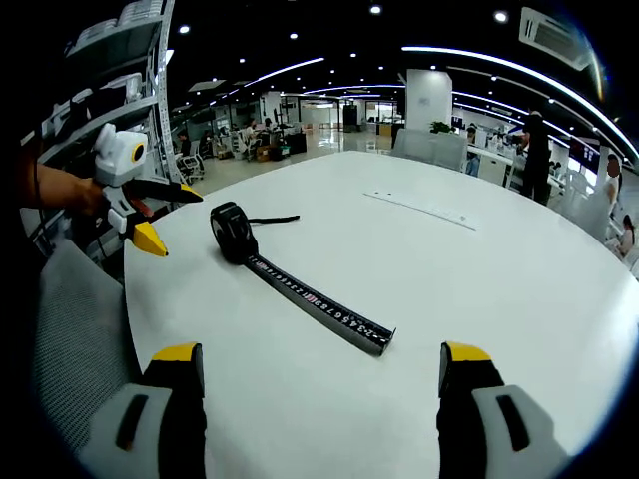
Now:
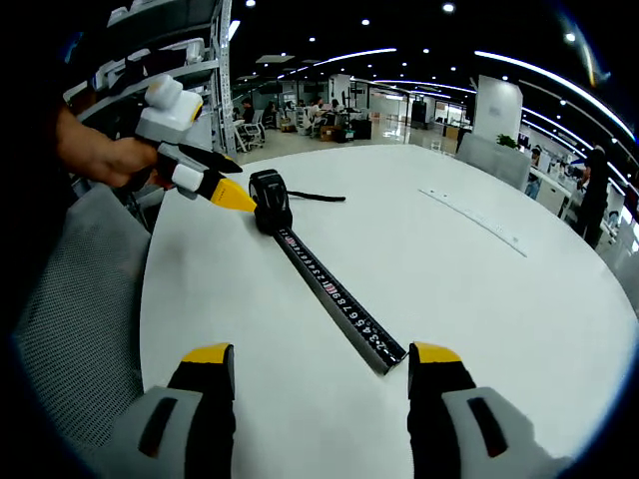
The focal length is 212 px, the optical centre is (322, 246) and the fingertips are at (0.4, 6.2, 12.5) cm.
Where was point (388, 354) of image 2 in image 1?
[378, 338]
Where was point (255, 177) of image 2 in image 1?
[216, 212]
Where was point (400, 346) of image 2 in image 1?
[386, 329]
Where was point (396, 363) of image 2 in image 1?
[387, 343]
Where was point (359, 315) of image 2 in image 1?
[343, 314]
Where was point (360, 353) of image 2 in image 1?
[353, 343]
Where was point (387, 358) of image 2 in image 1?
[378, 341]
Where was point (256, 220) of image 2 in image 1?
[222, 253]
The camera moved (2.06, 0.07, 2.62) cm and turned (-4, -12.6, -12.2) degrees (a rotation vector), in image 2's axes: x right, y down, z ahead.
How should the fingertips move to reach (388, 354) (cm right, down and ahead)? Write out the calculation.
In image 1: (378, 338)
Lens distortion: too large to triangulate
Depth ≈ 15.5 cm
Right of the camera ≈ 5.6 cm
Down from the camera ≈ 9.1 cm
From the fingertips = (right, down, depth) − fingertips = (5.6, 9.1, 15.5) − (0.4, 6.2, 12.5) = (5.2, 2.9, 3.0) cm
Between the fingers? no
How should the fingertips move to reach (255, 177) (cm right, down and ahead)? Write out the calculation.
In image 1: (216, 212)
Lens distortion: too large to triangulate
Depth ≈ 29.0 cm
Right of the camera ≈ -10.0 cm
Down from the camera ≈ -10.3 cm
From the fingertips = (right, down, depth) − fingertips = (-10.0, -10.3, 29.0) − (0.4, 6.2, 12.5) = (-10.4, -16.5, 16.5) cm
Between the fingers? no
